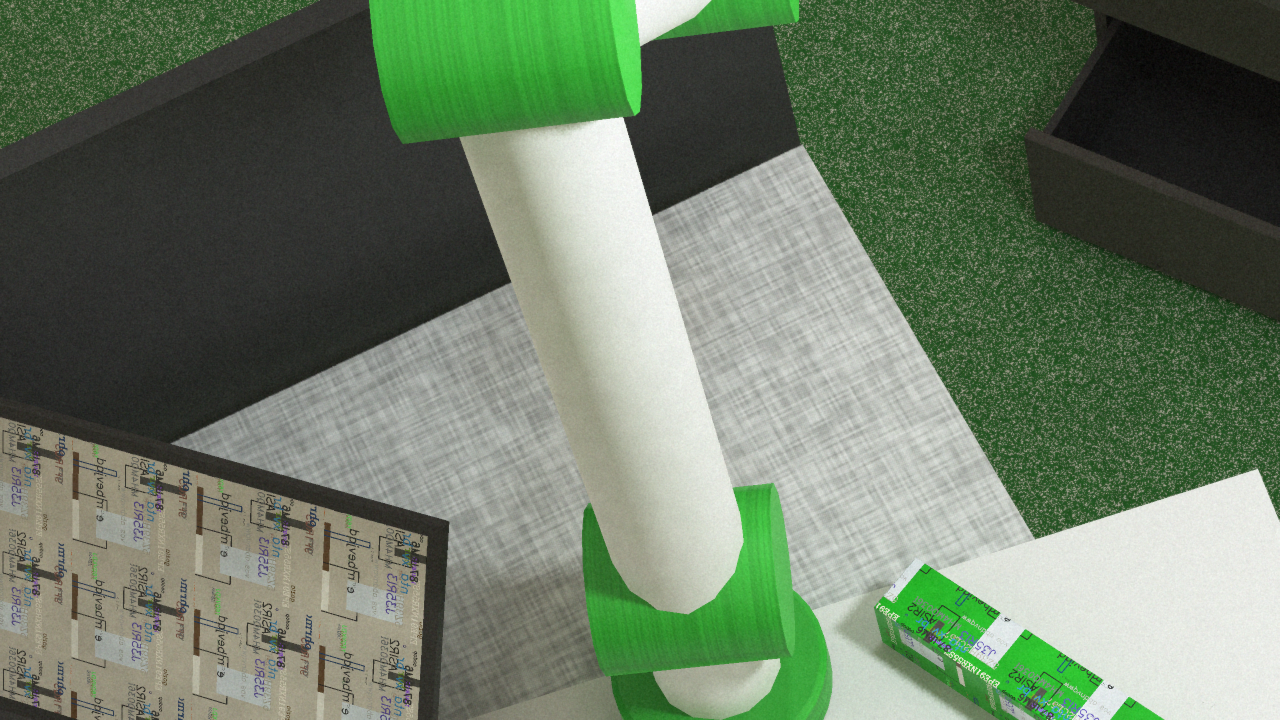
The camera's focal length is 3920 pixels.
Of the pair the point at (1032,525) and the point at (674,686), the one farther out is the point at (1032,525).
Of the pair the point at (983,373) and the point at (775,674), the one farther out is the point at (983,373).
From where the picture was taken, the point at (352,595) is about 2.21 m away.
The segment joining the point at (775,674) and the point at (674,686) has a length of 0.06 m.
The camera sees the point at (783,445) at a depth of 2.36 m.
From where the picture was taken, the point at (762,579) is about 2.12 m away.
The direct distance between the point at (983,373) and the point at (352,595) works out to 1.27 m.
